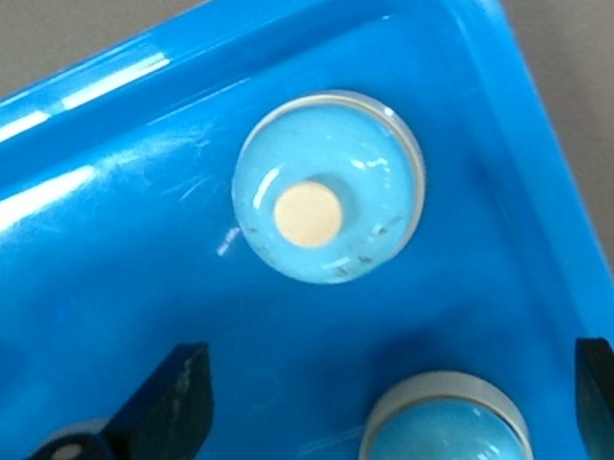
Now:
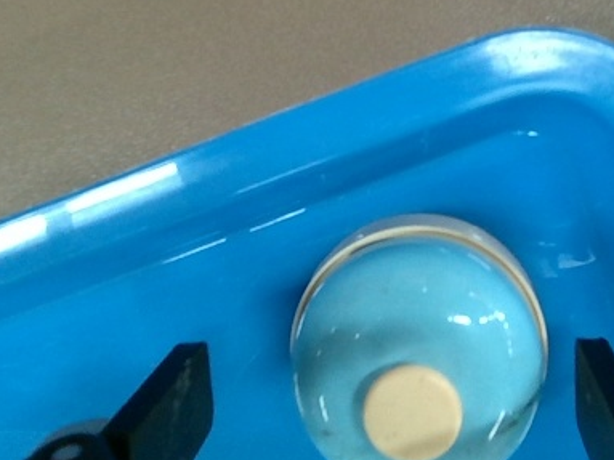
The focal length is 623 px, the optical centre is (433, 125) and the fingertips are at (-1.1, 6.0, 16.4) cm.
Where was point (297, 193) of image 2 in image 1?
[231, 66]
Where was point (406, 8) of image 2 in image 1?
out of view
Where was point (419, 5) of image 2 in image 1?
out of view
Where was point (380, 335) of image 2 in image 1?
[288, 163]
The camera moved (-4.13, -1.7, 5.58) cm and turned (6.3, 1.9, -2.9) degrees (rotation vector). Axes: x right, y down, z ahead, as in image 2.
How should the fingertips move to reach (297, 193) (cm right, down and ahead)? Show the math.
Same point in image 1: (231, 66)
Lens distortion: small
With the camera's turn undone = (231, 66) rotated by (-6.3, -1.9, 2.9) degrees = (211, 124)
Disparity in x = 211 − 297 = -86 px
Pixels from centre = 211 − 433 = -222 px
Depth = (focal length × move right − pixels from centre × move ahead) / disparity = (623 × (-4.13) − (-222) × 5.58) / (-86) = (-2572.99 − (-1238.76)) / (-86) = -1334.23 / (-86) = 15.5 cm
Right of the camera = (x − centre x) × depth / focal length = (297 − 433) × 15.5 / 623 = -3.4 cm
Down from the camera = (y − centre y) × depth / focal length = (193 − 125) × 15.5 / 623 = 1.7 cm
From the fingertips = (right, down, depth) − fingertips = (-3.4, 1.7, 15.5) − (-1.1, 6.0, 16.4) = (-2.3, -4.3, -0.9) cm
Between the fingers? no
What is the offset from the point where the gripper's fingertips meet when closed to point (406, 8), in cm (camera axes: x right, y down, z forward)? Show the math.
Same point in image 1: out of view, so can't triangulate
Depth ≈ 16.4 cm
Right of the camera = (x − centre x) × depth / focal length = (406 − 433) × 16.4 / 623 = -0.7 cm
Down from the camera = (y − centre y) × depth / focal length = (8 − 125) × 16.4 / 623 = -3.1 cm
From the fingertips = (right, down, depth) − fingertips = (-0.7, -3.1, 16.4) − (-1.1, 6.0, 16.4) = (0.4, -9.1, 0.0) cm
Between the fingers? no
